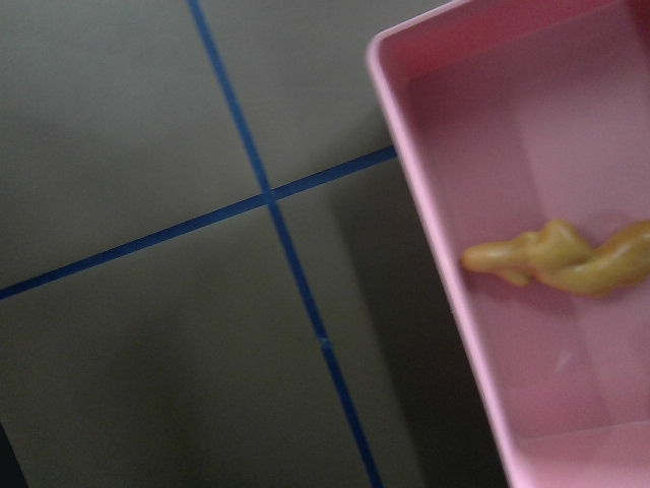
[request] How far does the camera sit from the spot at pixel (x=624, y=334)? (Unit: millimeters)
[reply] 351
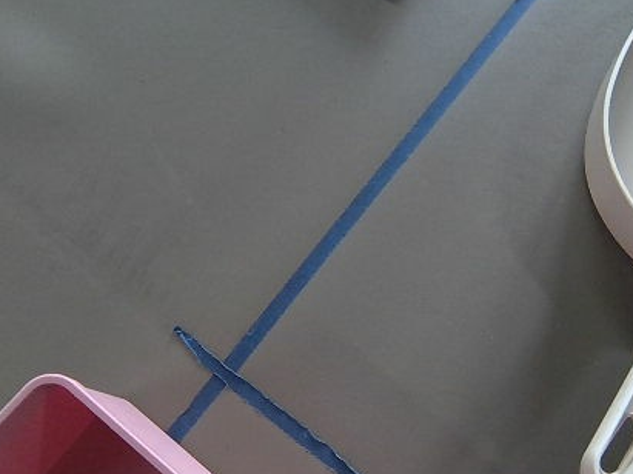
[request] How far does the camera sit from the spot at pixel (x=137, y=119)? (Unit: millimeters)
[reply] 436
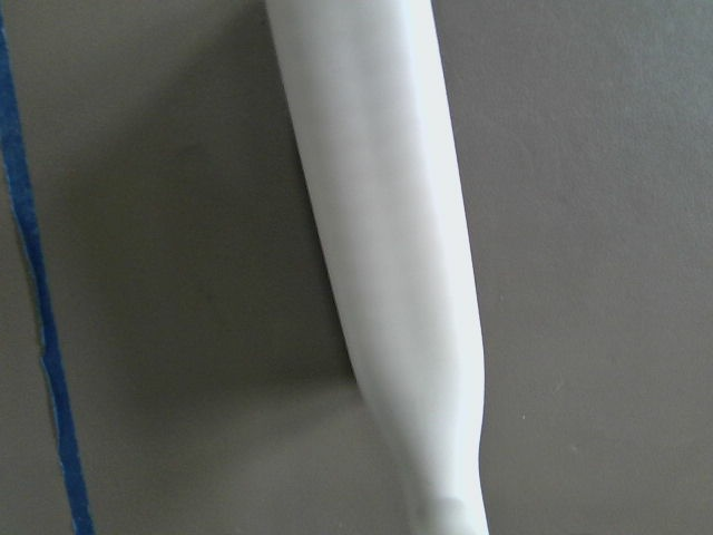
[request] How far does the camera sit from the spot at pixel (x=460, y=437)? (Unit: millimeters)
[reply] 154
